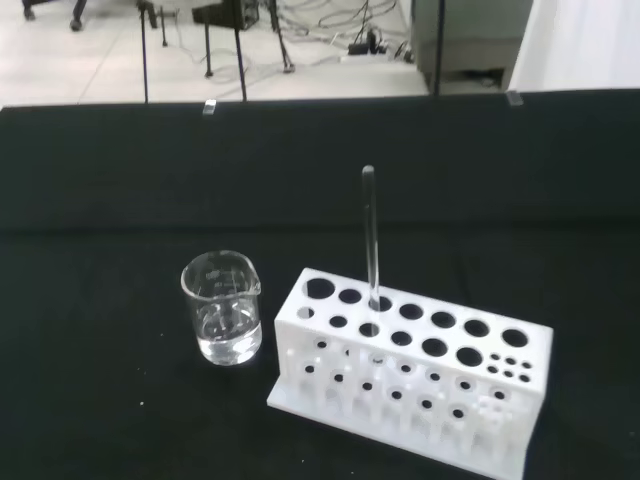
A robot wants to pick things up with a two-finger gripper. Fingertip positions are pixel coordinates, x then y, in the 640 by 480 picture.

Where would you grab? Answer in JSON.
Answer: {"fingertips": [[175, 305], [268, 285]]}

